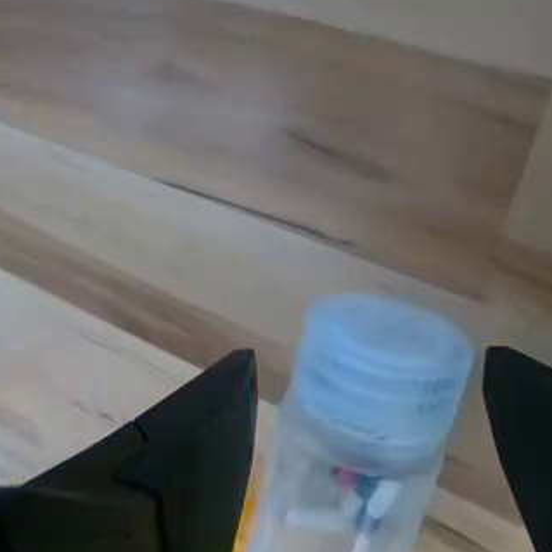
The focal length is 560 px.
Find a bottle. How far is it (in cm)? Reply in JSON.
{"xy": [386, 357], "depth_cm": 11.6}
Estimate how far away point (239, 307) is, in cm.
13.5
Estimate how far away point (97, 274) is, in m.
0.152
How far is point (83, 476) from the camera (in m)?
0.060
